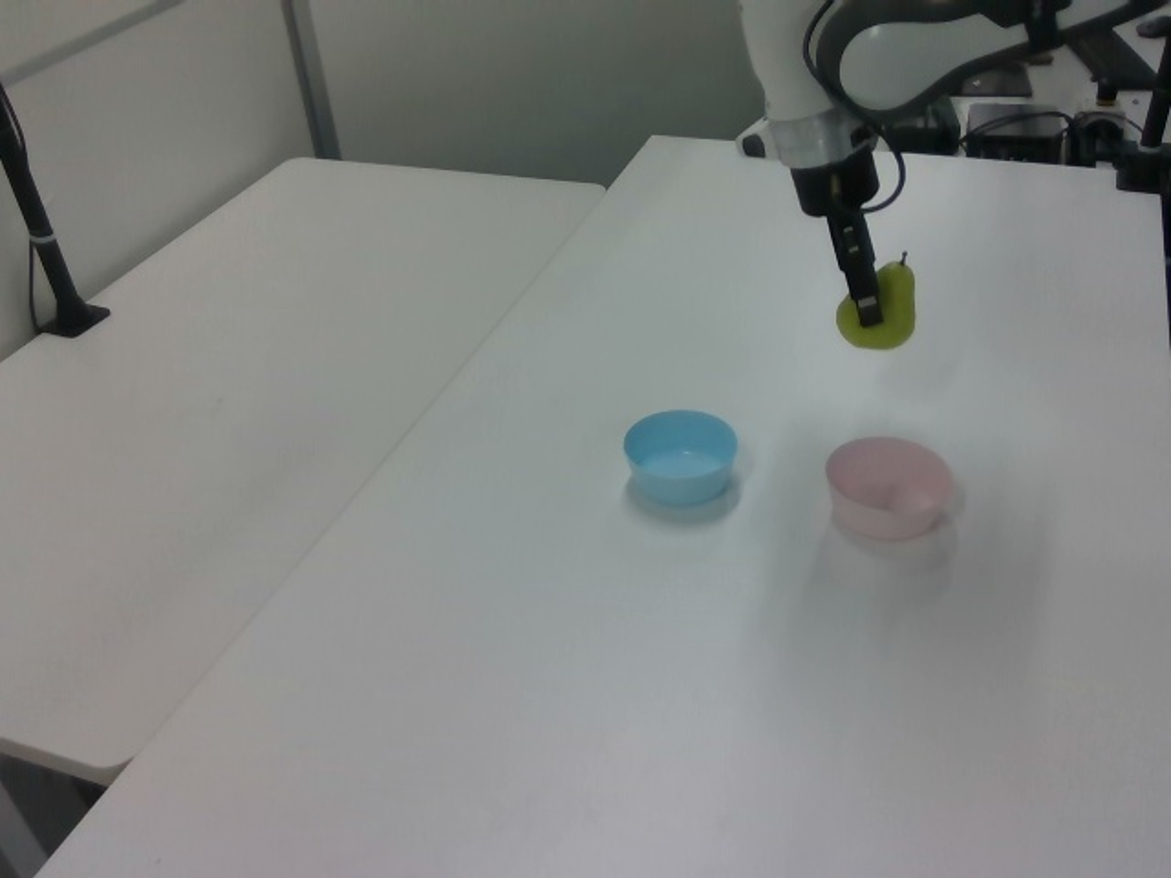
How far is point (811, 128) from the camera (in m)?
0.983
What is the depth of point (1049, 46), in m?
0.821
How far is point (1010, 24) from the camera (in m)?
0.814
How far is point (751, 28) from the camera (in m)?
0.957
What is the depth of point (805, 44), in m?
0.942
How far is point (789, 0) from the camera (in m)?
0.925
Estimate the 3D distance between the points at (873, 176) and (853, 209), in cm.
3.7
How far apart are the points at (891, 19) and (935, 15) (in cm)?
3.1
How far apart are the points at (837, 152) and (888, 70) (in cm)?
15.2
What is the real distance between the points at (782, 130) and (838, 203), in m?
0.087
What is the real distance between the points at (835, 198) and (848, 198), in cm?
1.2
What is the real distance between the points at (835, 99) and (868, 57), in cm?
5.1
